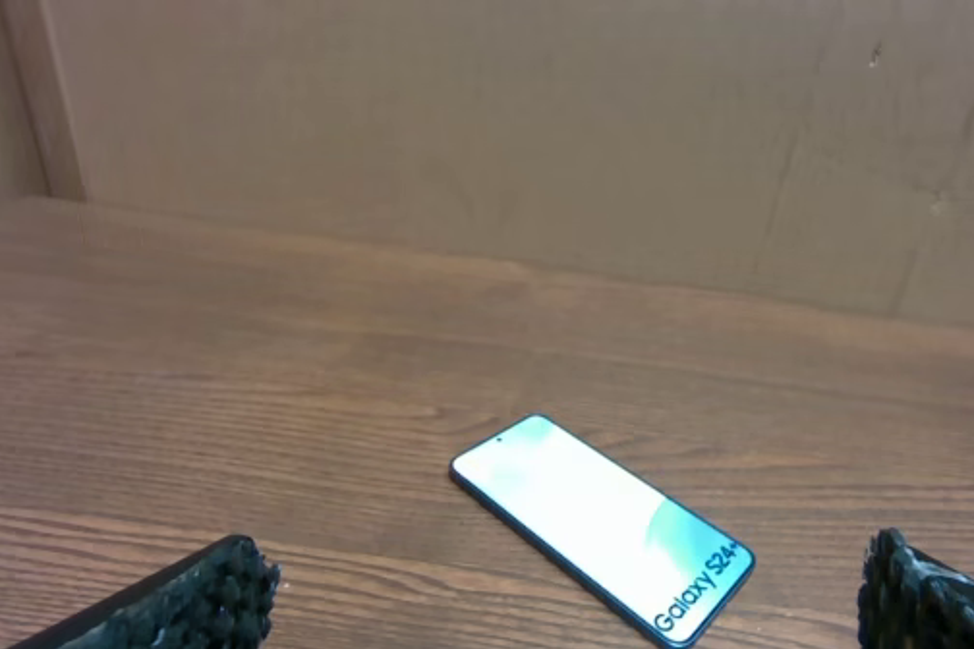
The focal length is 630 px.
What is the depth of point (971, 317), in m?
0.629
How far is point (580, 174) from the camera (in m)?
0.582
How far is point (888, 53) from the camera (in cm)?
51.8
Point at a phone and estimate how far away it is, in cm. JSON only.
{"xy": [625, 539], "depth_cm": 31.5}
